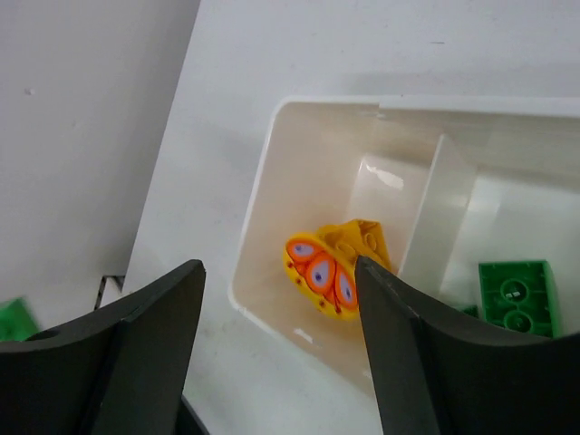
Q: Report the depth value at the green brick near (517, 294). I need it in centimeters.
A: I'd estimate 18.1 centimeters.
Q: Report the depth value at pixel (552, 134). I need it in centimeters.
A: I'd estimate 13.7 centimeters.
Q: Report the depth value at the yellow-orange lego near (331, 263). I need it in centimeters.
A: I'd estimate 22.1 centimeters.
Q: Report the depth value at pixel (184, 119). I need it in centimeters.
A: I'd estimate 50.6 centimeters.
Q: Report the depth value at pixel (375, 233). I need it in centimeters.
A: I'd estimate 25.7 centimeters.
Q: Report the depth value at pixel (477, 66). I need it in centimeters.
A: I'd estimate 23.3 centimeters.
